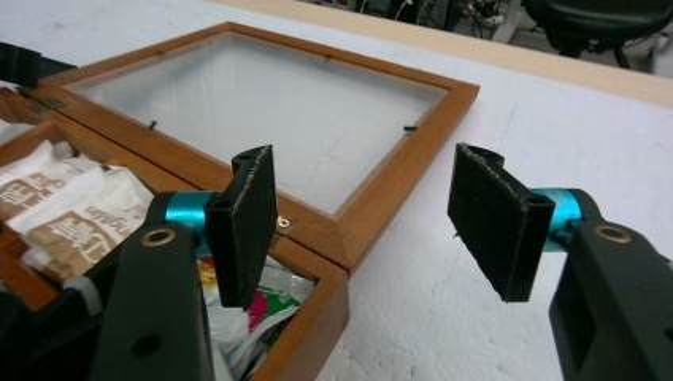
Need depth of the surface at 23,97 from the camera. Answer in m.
0.212
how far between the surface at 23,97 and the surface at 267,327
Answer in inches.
8.8
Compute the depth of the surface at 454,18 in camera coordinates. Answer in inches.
62.2
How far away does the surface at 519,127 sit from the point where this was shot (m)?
0.246
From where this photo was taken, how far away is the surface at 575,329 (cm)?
6.4
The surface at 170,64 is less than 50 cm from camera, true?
Yes.
